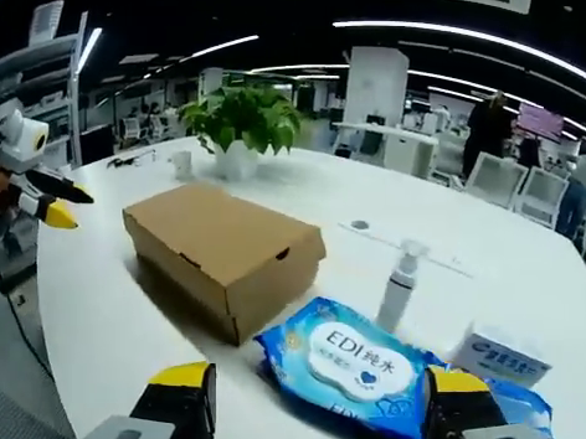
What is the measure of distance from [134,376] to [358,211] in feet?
1.827

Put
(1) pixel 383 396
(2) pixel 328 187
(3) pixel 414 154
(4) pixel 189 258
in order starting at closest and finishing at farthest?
1. (1) pixel 383 396
2. (4) pixel 189 258
3. (2) pixel 328 187
4. (3) pixel 414 154

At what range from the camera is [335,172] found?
92.7 cm

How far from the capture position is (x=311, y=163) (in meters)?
1.052

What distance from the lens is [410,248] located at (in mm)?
241

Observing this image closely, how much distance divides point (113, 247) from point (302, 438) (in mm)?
471

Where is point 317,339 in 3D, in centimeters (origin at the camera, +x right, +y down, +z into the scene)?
(2.2, 11.7, 23.7)

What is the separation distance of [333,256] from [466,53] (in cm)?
572.9

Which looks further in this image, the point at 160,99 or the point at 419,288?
the point at 160,99

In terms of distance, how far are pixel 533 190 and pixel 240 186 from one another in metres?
2.474

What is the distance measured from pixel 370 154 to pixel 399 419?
4.999m

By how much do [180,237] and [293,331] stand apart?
0.170m

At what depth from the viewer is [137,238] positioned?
361mm

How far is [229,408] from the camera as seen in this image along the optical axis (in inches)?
7.62

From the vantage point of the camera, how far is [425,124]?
481.3cm

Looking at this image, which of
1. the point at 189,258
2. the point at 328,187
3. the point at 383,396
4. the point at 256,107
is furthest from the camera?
the point at 328,187

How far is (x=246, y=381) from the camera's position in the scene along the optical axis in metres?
0.224

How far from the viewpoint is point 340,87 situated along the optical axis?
5423 millimetres

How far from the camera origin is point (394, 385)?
0.609 feet

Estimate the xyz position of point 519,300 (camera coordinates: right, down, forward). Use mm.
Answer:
(396, 134, 318)

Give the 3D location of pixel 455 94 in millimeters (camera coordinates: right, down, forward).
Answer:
(3716, -3100, 4873)

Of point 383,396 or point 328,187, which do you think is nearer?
point 383,396

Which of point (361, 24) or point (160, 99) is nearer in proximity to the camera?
point (361, 24)
